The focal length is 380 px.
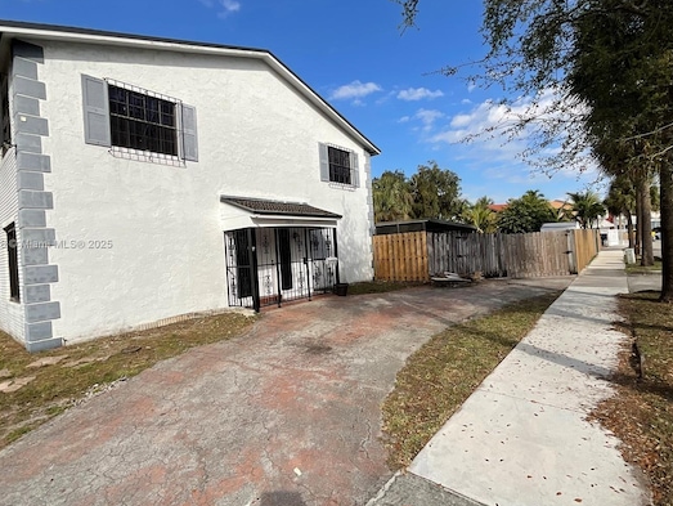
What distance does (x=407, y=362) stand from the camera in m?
5.49

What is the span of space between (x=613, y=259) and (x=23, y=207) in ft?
94.0

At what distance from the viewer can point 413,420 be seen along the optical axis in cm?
377

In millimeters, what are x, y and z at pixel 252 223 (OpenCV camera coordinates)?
(-1995, -725, 9425)

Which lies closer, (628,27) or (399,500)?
(399,500)

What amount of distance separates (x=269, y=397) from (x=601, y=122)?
6.40 m

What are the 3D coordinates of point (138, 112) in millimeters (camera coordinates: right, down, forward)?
(-4442, -3177, 8880)

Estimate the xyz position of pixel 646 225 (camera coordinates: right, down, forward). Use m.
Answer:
(15.78, -1.37, 18.48)

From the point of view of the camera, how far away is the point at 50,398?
4982 mm

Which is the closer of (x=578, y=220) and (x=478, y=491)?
(x=478, y=491)

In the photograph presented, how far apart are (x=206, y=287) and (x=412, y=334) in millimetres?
5392

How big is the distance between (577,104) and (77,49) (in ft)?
31.5

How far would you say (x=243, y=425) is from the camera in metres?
3.86

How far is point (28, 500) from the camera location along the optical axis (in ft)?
9.86

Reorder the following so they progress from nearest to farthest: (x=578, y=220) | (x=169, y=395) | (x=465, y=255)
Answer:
(x=169, y=395), (x=465, y=255), (x=578, y=220)

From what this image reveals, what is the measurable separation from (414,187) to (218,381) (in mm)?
35525

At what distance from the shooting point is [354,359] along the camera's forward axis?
5.70 m

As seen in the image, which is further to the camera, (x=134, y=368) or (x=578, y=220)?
(x=578, y=220)

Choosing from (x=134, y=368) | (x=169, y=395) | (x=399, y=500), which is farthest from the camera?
(x=134, y=368)

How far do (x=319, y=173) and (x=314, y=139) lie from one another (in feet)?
3.88

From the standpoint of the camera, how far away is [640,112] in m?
5.36

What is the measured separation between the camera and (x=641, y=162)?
5.14 meters

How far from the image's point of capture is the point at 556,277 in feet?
50.8
